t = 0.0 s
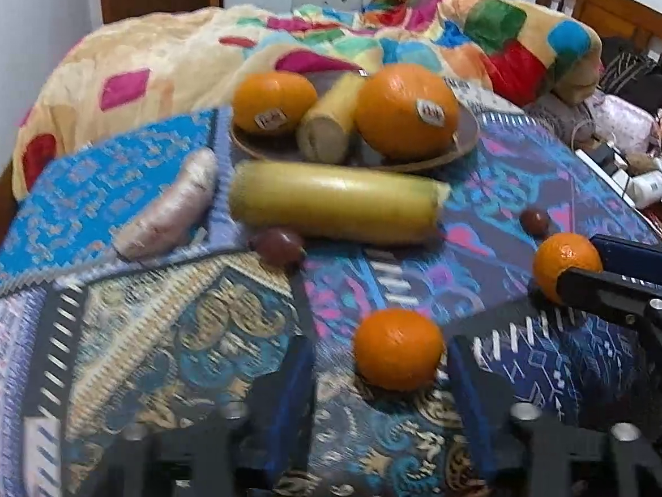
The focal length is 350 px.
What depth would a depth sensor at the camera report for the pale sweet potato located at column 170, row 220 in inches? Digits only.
6.5
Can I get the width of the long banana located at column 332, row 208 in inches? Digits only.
1.5
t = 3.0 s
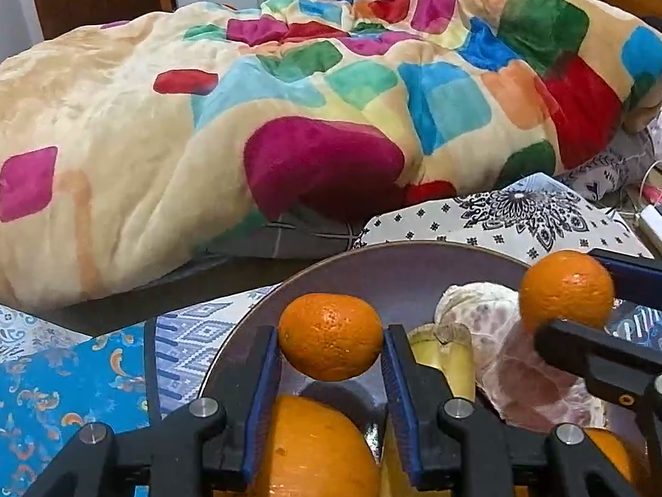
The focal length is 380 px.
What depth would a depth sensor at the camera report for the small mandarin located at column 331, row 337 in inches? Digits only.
4.2
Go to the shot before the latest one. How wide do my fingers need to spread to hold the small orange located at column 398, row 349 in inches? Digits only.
1.2
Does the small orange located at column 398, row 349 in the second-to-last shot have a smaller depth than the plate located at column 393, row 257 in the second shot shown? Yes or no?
yes
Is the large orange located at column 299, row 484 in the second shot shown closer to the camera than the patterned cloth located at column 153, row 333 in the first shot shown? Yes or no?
yes
